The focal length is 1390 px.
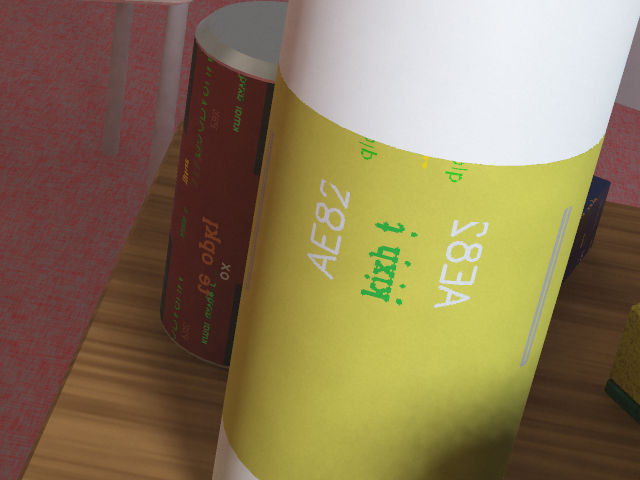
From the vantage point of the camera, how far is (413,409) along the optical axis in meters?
0.368

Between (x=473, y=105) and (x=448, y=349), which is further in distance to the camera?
(x=448, y=349)

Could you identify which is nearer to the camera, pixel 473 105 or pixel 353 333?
pixel 473 105

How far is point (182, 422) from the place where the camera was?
47.8 cm

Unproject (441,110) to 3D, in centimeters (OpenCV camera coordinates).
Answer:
(2.8, -3.0, 32.5)

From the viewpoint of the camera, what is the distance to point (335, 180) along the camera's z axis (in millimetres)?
344

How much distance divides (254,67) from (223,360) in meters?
0.113

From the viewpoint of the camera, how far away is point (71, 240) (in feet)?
6.990

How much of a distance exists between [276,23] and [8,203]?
5.844 ft

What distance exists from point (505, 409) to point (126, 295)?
0.662ft

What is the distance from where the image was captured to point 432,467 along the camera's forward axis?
0.380m

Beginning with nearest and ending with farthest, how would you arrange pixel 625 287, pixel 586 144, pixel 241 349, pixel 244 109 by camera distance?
1. pixel 586 144
2. pixel 241 349
3. pixel 244 109
4. pixel 625 287

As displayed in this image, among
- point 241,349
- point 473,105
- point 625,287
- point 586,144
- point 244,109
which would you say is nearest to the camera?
point 473,105

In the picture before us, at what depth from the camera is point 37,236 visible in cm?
212.5

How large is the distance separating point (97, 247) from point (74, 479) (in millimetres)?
1702

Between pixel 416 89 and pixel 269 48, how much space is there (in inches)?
5.61

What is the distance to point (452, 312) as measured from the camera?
353 millimetres

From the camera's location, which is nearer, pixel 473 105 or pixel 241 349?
pixel 473 105

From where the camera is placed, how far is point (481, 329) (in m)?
0.359

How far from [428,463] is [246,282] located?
0.071 m

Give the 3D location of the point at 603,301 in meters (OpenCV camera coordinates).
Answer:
(0.121, 0.026, 0.596)

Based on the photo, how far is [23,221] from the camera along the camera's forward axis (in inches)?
84.87

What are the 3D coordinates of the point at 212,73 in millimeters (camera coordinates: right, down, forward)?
(-35, -55, 457)
